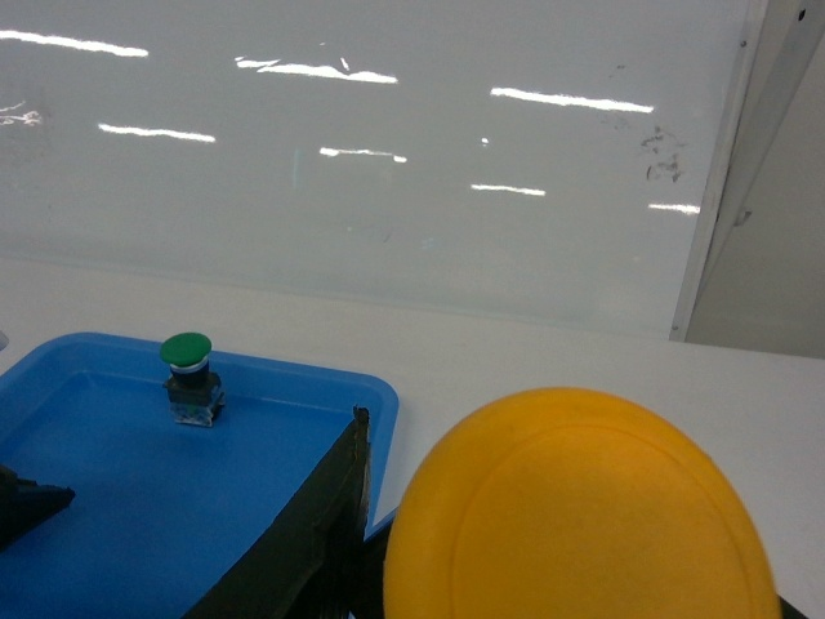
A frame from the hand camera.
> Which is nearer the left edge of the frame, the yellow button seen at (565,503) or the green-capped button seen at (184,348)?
The green-capped button.
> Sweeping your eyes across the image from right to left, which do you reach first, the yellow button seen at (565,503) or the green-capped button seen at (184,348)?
The yellow button.
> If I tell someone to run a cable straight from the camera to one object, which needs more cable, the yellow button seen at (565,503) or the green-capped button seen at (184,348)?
The green-capped button.
